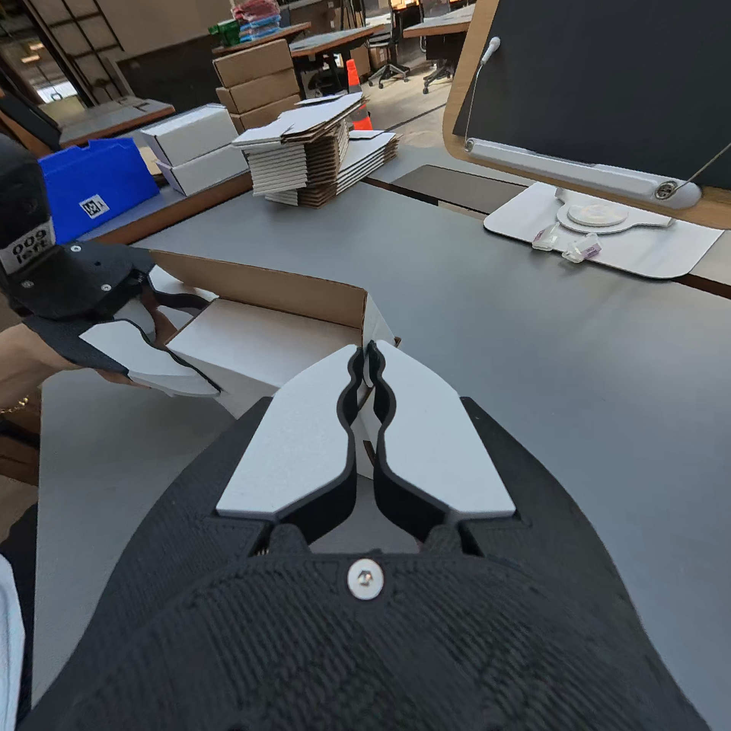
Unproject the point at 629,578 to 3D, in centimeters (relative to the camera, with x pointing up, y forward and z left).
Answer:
(-11.9, 17.1, -14.7)

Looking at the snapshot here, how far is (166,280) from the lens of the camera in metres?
0.24

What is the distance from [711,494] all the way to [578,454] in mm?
70

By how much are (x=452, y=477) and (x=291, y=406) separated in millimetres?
49

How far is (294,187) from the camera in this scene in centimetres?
53.9

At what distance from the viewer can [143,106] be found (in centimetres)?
234.3

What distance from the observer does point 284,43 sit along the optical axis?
62.4 centimetres

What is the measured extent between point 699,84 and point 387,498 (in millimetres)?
338

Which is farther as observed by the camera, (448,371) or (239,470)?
(448,371)

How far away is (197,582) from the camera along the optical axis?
0.173 feet

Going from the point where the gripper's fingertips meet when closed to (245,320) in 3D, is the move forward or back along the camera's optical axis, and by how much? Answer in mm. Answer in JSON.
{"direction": "forward", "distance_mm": 59}

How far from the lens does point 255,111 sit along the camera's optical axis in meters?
0.66

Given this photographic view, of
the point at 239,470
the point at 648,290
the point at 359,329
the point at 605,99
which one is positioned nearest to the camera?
the point at 239,470

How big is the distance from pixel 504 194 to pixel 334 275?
0.29 meters

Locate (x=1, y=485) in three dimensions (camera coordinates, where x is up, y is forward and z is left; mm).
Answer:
(-468, 1195, 1418)

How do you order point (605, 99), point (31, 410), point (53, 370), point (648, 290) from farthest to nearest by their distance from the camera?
point (31, 410), point (648, 290), point (53, 370), point (605, 99)

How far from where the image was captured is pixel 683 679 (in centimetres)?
14.5

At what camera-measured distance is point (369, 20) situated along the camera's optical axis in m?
4.14

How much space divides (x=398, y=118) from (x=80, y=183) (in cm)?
382.7

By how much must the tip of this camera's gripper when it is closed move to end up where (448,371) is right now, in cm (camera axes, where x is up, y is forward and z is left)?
(-1.3, 13.6, -7.6)

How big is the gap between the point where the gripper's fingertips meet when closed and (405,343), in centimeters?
17.4

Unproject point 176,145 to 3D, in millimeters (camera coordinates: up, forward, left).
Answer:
(426, 594, 365)

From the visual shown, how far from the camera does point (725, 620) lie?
155mm

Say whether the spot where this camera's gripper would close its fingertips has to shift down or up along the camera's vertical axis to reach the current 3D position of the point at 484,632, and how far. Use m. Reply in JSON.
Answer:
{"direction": "down", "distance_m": 0.046}

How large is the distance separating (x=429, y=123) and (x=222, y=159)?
3.29 meters

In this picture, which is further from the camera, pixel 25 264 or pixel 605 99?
pixel 605 99

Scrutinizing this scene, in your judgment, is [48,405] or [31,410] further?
[31,410]
